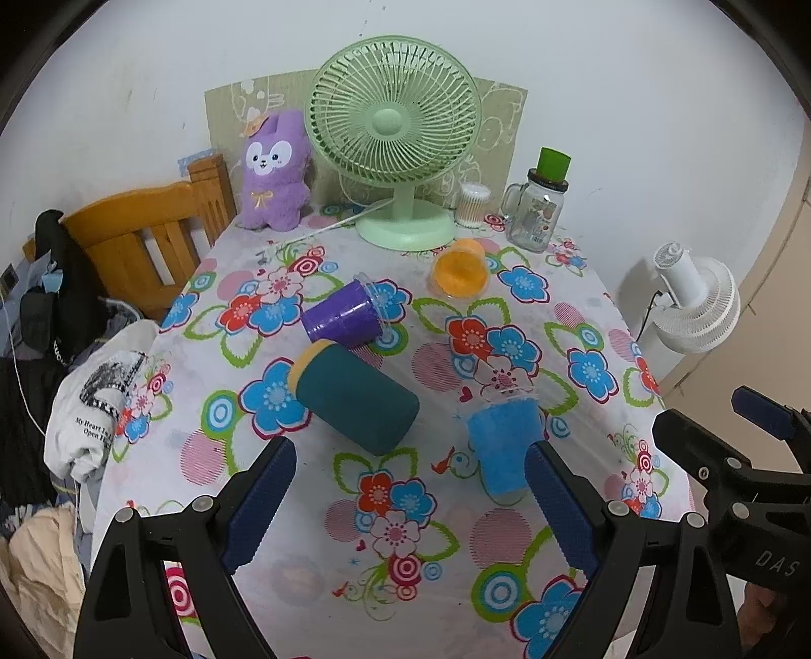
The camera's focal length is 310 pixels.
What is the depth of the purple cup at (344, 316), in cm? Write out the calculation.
Physical size ≈ 6.2 cm
Opposite edges: (330, 295), (363, 344)
Size in the image = √((363 − 330)² + (344 − 295)²) = 59 px
Distance from the camera = focal length × physical size / size in the image = 310 × 6.2 / 59 = 32.6 cm
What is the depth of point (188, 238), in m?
0.564
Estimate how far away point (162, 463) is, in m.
0.235
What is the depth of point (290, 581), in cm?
19.4
